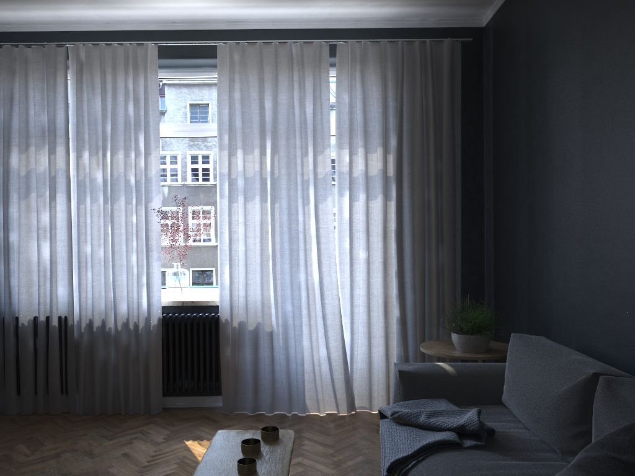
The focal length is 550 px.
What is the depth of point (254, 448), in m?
1.950
